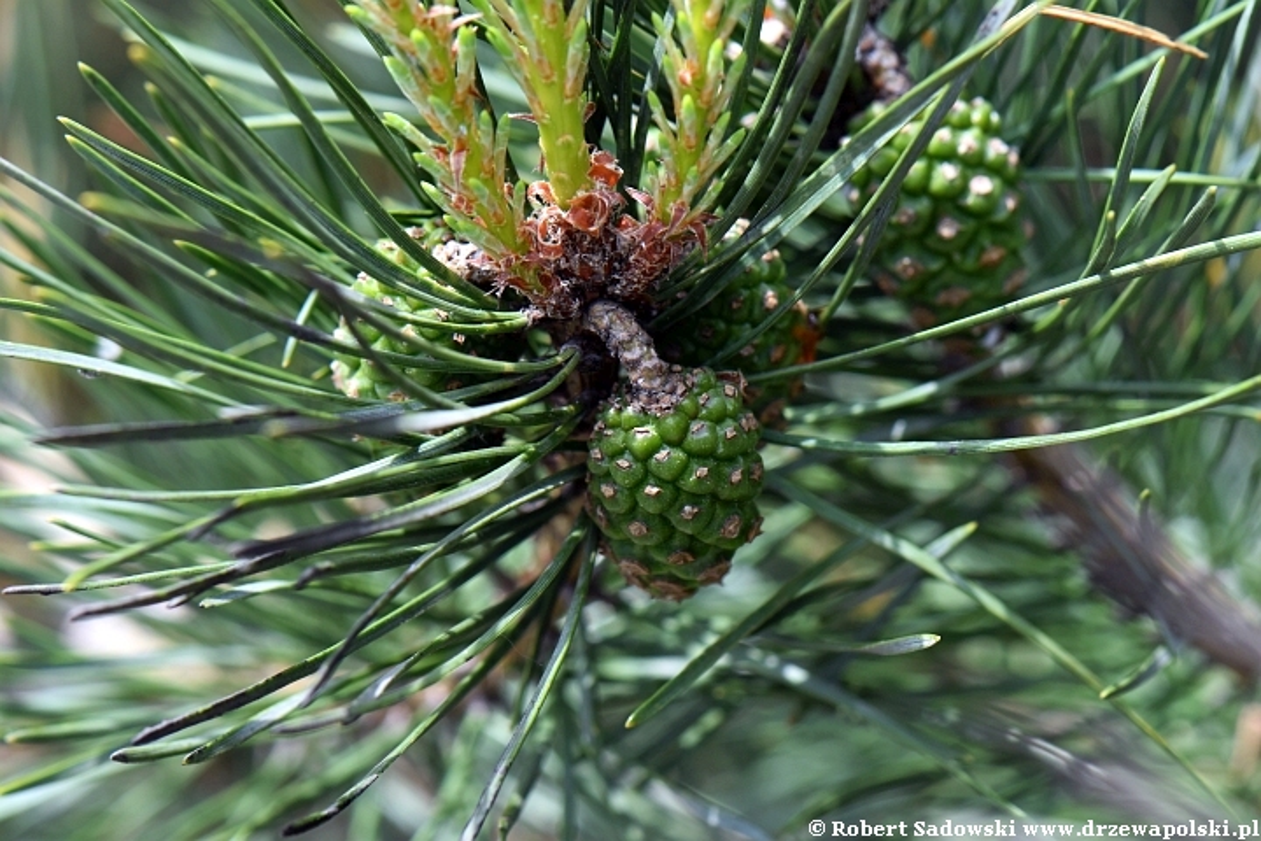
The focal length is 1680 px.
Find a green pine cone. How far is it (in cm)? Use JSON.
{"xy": [676, 486], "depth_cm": 22.2}
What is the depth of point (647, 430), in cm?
22.0
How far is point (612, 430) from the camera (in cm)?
22.3
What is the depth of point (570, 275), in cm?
22.7
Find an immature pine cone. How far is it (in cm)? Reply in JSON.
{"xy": [950, 214], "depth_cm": 25.5}
